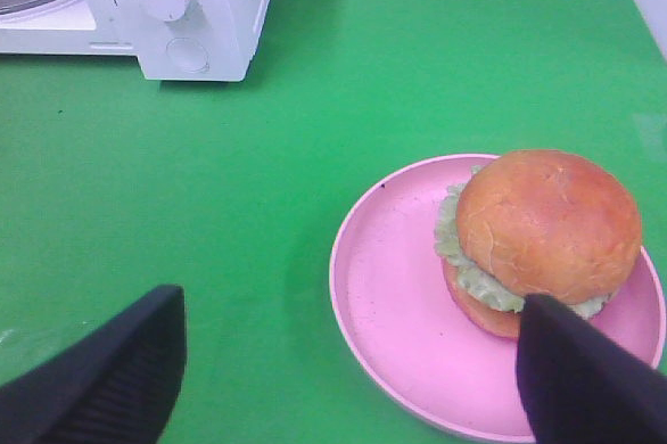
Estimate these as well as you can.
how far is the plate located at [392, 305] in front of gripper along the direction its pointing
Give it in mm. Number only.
224

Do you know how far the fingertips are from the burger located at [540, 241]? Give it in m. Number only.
0.207

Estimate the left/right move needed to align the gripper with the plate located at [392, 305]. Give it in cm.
2.2 to the right

